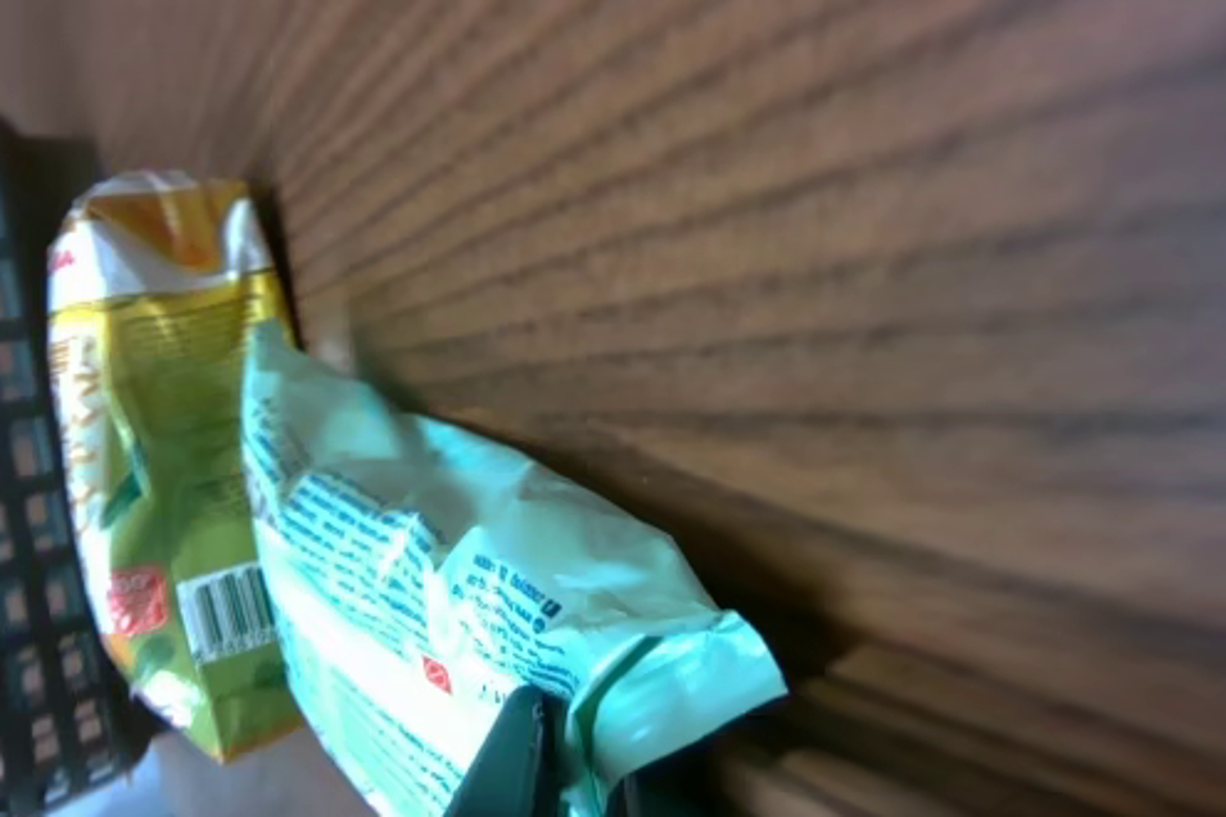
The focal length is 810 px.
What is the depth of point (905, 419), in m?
0.073
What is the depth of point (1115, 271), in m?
0.058
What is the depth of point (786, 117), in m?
0.077
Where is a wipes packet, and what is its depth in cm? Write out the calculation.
Location: (159, 268)
Edges: (159, 173), (182, 730)
Size in the image = sqrt((182 - 159)^2 + (730 - 173)^2) = 557 px
Real size: about 12.6 cm
Depth = focal length * real size / size in the image = 810 * 12.6 / 557 = 18.3 cm
